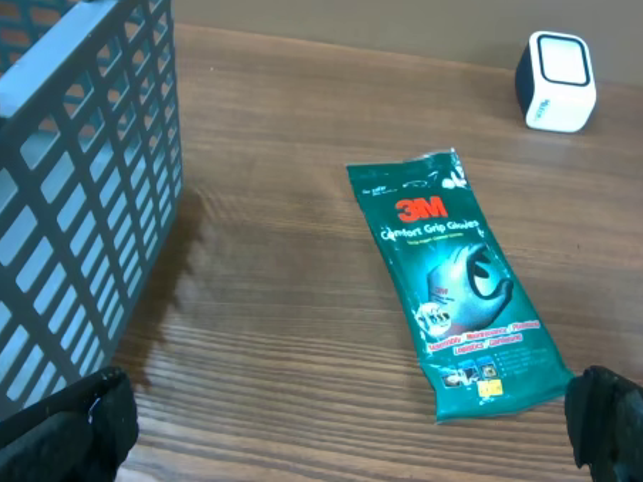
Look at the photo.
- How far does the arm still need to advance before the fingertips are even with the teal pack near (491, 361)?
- Around 232 millimeters
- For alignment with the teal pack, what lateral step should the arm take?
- Right 113 millimeters
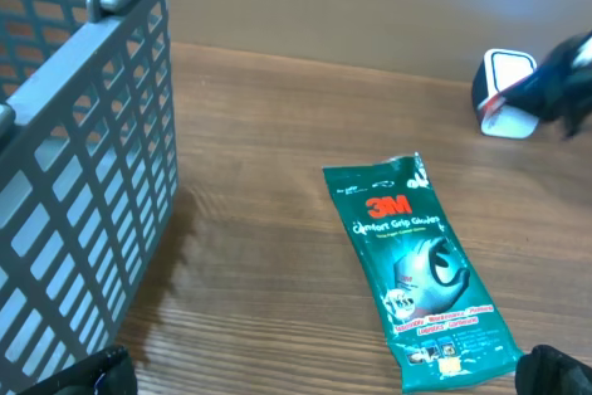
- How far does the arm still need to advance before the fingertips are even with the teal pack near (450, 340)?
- Around 232 millimeters
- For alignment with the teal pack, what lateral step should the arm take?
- Right 113 millimeters
